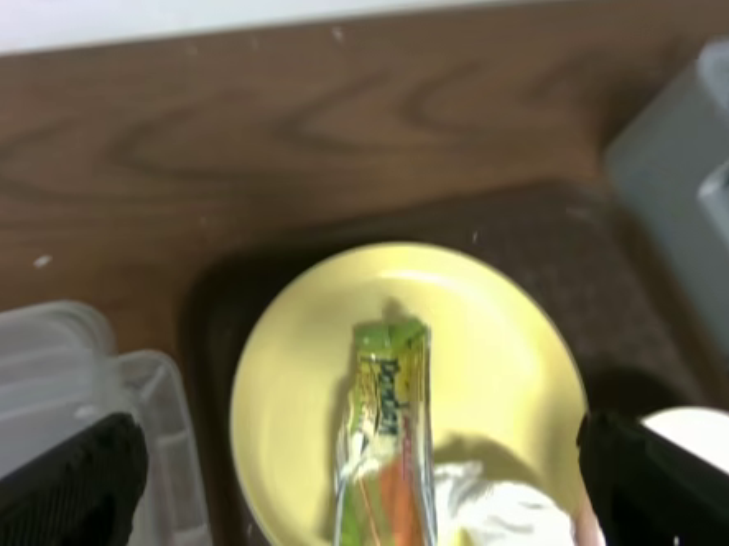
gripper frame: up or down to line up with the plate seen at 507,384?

Down

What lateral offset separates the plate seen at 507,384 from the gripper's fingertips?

Right 8.4 cm

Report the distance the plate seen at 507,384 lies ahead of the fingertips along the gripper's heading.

16.8 cm

